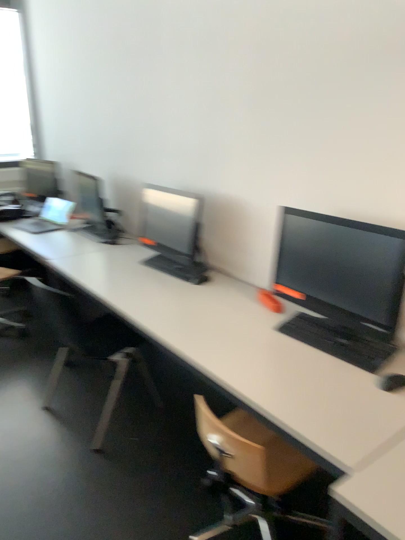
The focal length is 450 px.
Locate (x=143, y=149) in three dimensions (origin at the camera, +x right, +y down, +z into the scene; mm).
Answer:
(-426, -837, 3289)

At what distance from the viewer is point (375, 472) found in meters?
1.14

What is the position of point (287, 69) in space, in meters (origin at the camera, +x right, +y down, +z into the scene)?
(0.38, -0.87, 2.02)

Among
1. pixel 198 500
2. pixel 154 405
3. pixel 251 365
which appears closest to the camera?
pixel 251 365

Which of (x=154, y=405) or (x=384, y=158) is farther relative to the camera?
(x=154, y=405)

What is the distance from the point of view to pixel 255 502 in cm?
192

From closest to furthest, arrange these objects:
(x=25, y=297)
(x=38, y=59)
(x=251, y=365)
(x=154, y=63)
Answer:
(x=251, y=365)
(x=154, y=63)
(x=25, y=297)
(x=38, y=59)

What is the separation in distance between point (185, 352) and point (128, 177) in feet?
6.96

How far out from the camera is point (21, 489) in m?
2.00

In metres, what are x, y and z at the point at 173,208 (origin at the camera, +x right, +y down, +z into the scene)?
(-0.17, -0.33, 2.67)

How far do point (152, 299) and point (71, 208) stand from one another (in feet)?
6.36

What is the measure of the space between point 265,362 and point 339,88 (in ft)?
3.70

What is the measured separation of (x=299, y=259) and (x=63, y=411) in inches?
61.6

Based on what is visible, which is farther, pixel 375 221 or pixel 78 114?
pixel 78 114

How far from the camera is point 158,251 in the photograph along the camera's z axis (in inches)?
115

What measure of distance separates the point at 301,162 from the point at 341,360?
921mm

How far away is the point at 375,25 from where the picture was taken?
164 centimetres

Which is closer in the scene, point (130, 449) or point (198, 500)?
point (198, 500)

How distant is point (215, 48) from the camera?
2420 mm

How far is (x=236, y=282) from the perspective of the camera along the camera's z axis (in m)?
2.46

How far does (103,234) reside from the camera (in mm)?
3486

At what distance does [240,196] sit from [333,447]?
152 cm

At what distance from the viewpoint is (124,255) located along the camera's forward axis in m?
2.93
